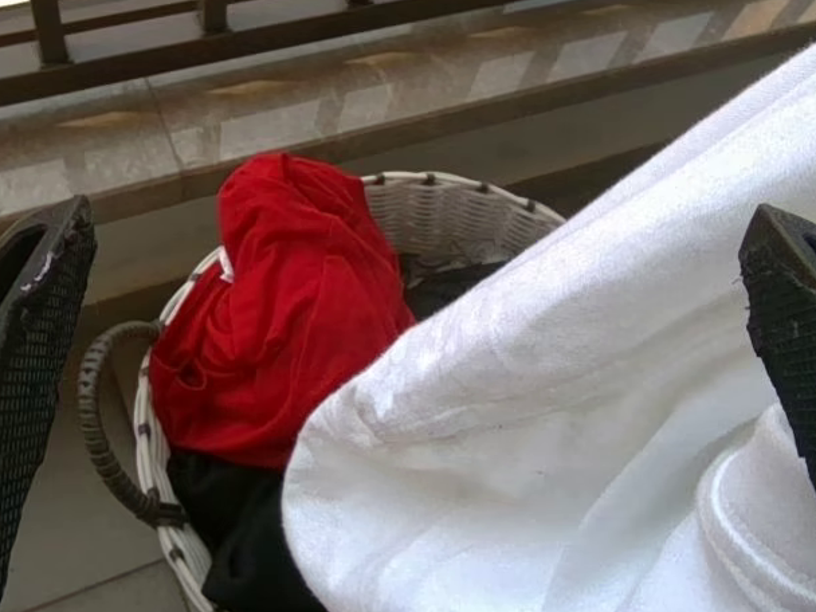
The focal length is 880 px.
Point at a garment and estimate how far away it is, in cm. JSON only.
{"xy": [231, 494], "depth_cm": 55.4}
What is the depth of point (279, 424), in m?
0.54
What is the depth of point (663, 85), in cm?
93.8
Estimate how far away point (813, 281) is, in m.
0.10
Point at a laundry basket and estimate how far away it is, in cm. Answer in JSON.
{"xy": [452, 219], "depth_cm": 68.8}
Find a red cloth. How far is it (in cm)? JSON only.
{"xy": [273, 336], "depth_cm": 54.7}
